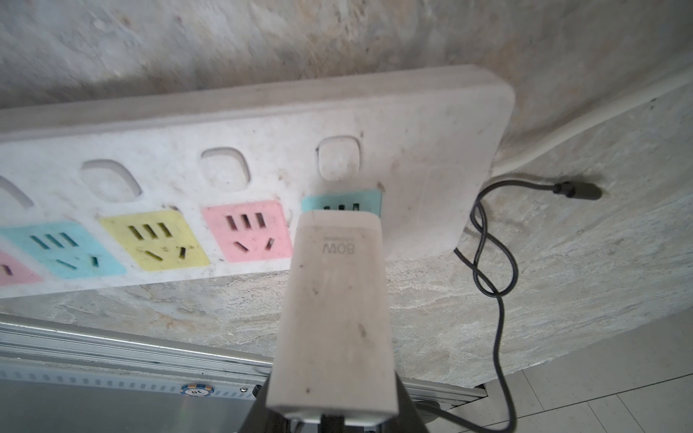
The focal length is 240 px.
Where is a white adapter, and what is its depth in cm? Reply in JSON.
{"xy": [334, 311], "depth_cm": 7.4}
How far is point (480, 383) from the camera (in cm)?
42.7
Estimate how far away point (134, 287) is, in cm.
18.1
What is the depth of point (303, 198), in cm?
10.2
